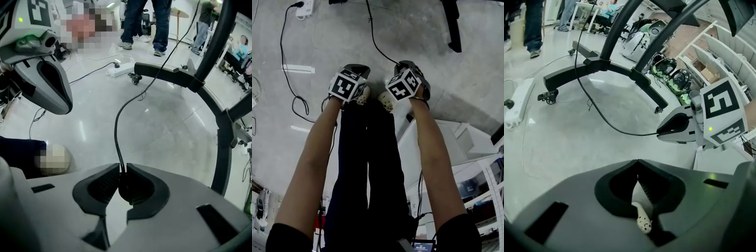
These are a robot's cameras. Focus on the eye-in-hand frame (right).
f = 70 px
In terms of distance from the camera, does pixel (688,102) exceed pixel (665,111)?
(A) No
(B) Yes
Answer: B
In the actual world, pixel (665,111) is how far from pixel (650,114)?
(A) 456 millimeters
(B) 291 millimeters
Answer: B
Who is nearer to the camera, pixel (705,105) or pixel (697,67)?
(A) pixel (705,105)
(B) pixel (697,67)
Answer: A
